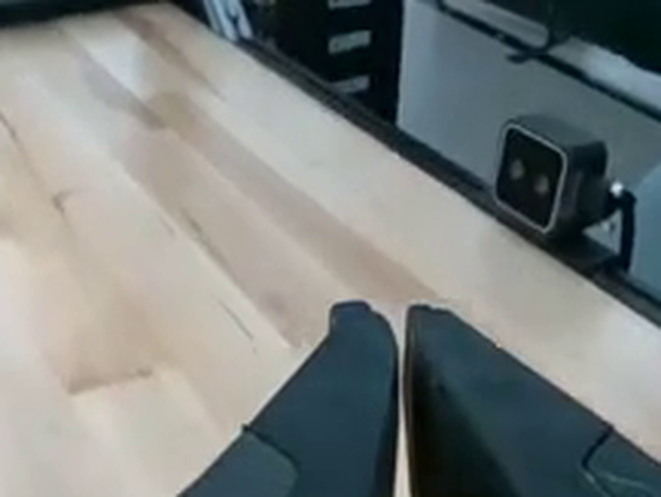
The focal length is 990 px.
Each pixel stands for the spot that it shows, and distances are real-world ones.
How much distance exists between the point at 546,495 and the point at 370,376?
2.3cm

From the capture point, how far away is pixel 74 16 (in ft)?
2.48

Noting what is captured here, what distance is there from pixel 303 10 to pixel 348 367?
82.4 centimetres

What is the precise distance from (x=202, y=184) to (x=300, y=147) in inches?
2.75

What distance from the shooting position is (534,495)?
67mm

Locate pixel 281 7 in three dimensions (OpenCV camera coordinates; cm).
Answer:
(-4.4, -21.5, 86.7)

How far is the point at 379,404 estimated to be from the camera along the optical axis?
0.08m

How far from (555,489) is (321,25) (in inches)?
33.88

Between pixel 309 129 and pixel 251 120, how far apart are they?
38mm

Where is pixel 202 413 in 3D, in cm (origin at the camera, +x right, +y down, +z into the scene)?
(-4.8, 6.1, 37.5)

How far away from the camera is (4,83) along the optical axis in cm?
63.8

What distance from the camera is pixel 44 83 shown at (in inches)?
25.21

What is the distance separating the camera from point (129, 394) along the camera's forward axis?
38.2 centimetres

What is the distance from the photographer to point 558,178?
17.94 inches

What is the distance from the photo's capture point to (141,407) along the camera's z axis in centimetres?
37.7

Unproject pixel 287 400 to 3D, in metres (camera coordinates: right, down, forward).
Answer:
(-0.004, 0.012, 0.082)

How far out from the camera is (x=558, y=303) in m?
0.44
